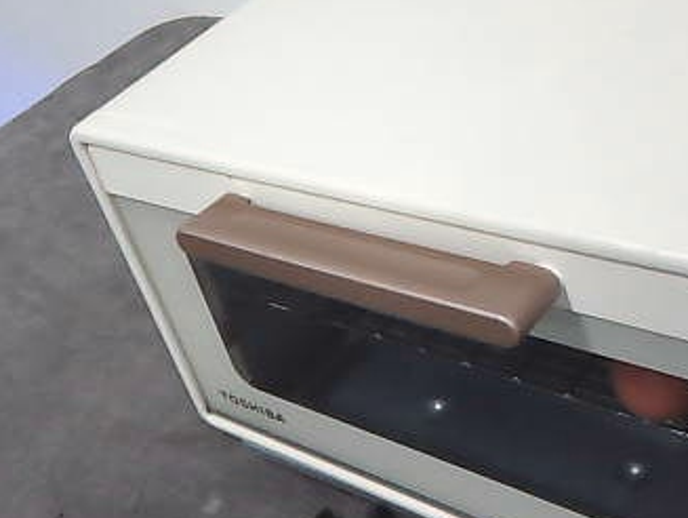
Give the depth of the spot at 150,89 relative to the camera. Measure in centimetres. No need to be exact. around 40 centimetres
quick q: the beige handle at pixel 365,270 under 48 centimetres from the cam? yes
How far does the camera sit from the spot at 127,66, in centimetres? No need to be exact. around 95 centimetres
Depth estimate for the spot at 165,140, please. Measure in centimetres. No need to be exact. around 36 centimetres
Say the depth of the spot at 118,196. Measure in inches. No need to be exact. around 16 inches
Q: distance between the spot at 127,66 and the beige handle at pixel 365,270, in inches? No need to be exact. around 28 inches
